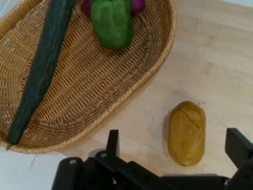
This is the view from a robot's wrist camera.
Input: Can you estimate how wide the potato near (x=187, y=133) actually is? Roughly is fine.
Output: The real width of the potato near (x=187, y=133) is roughly 5 cm.
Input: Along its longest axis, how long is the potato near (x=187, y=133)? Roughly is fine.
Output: At full length, the potato near (x=187, y=133) measures close to 9 cm.
